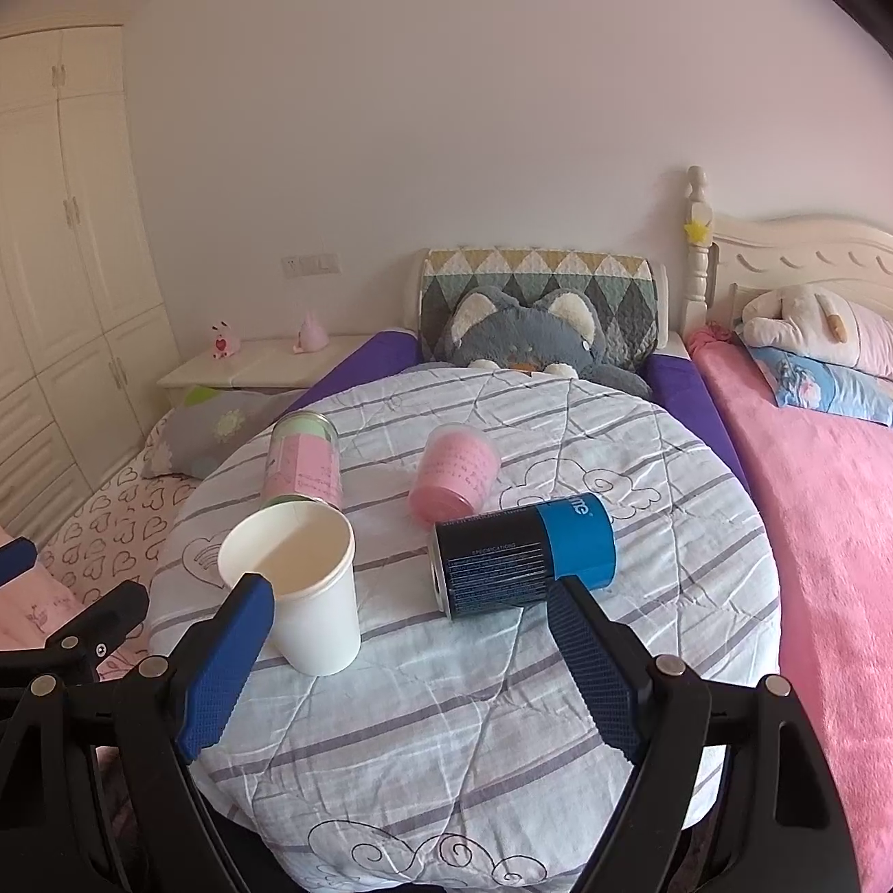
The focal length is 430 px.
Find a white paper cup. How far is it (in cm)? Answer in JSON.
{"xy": [299, 547], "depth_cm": 24.0}
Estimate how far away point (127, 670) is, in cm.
52.8
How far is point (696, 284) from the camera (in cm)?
91.9
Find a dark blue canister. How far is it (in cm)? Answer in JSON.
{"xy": [498, 559], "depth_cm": 23.5}
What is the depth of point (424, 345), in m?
1.173
